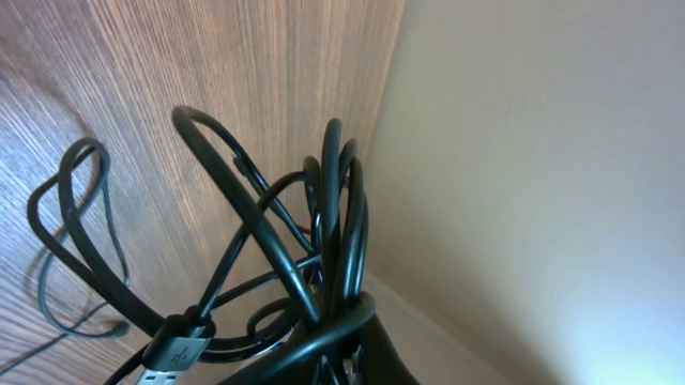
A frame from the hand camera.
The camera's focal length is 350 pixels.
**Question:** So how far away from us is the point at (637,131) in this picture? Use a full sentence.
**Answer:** The point at (637,131) is at a depth of 39.8cm.

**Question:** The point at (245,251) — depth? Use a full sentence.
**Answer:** The depth of the point at (245,251) is 50.9cm.

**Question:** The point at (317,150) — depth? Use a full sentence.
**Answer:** The point at (317,150) is at a depth of 50.7cm.

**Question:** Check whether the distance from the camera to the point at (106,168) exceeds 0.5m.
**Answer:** no

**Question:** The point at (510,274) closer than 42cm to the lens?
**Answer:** no

